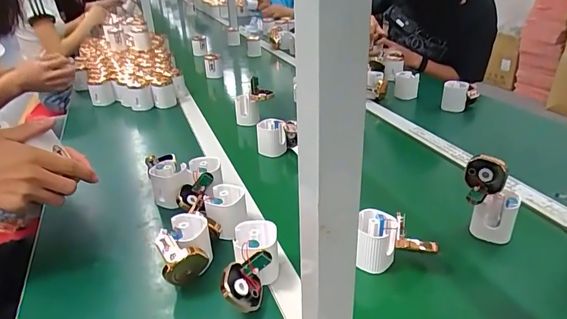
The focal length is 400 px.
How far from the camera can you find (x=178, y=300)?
504 millimetres

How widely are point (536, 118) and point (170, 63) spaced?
1.072 metres

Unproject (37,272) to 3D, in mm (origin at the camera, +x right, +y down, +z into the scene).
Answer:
(-332, 152, 540)

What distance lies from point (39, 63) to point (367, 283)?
3.690 feet

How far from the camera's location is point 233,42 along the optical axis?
6.705ft

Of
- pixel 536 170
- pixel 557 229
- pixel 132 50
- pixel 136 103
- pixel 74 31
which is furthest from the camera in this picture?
pixel 74 31

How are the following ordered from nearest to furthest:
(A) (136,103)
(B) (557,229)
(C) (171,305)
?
1. (C) (171,305)
2. (B) (557,229)
3. (A) (136,103)

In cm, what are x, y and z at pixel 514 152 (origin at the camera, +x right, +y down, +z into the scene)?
(58.3, -1.7, 101.3)

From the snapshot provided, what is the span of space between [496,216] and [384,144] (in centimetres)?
39.1

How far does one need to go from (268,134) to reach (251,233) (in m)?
0.363

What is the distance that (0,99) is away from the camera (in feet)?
3.991

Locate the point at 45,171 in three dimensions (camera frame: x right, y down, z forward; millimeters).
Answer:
(-304, 15, 512)

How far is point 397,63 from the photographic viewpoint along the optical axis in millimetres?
1286

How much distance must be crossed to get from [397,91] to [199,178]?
68.0 cm

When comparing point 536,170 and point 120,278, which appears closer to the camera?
point 120,278

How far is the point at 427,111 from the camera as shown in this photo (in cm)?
106.0

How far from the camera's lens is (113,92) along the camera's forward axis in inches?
47.55

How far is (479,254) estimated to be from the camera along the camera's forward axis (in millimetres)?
570

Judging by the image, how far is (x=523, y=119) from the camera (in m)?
1.000

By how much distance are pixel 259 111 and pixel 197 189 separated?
0.389 metres

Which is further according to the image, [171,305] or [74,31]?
[74,31]

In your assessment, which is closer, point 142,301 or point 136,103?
point 142,301

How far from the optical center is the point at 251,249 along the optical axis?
1.592 feet
